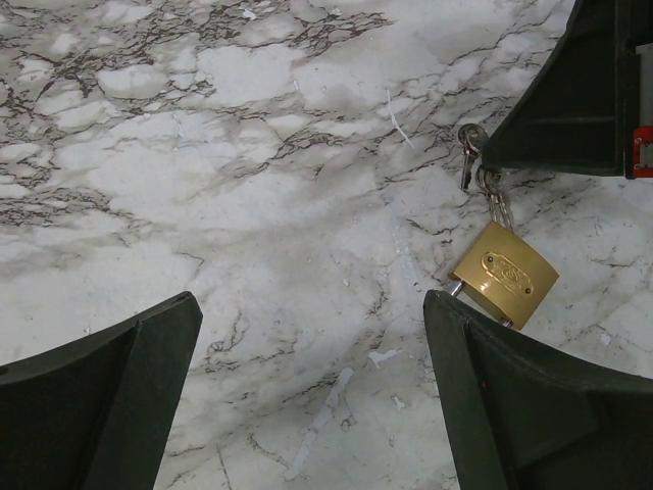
Which side of the fingers is the brass padlock at <504, 275> on, and how far over?
Answer: right 10.0 cm
From the tips of the fingers, how far forward along the approach axis is the brass padlock at <504, 275>?
Answer: ~4.3 cm
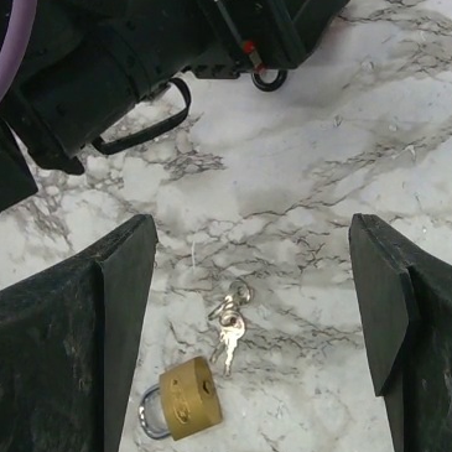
Which side of the fingers is the brass padlock at <180, 398> on, and how far over?
Answer: left 6.1 cm
From the tips of the fingers, how far forward along the approach axis is the brass padlock at <180, 398>?
Answer: ~1.2 cm
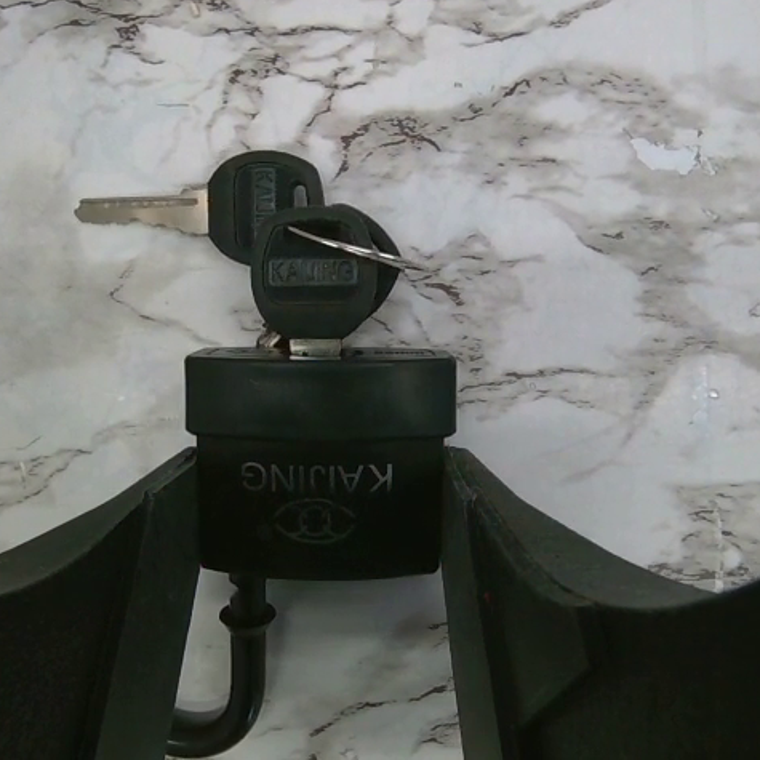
Which side of the fingers is the shackle at <248, 672> on, and how far over?
Answer: left 1.8 cm
From the tips of the fingers, how far forward along the approach axis is the black-headed key at <324, 276>?
Answer: ~2.1 cm
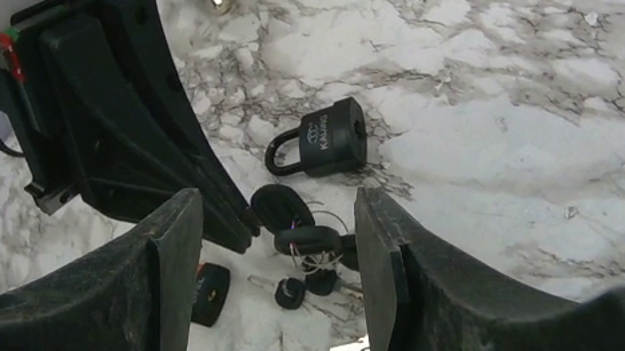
Which side of the fingers is the black keys at <310, 239> on, and how far over?
Answer: right 1.0 cm
From the tips of the fingers, how far forward along the approach axis is the black padlock at <323, 139>?
Answer: ~17.4 cm
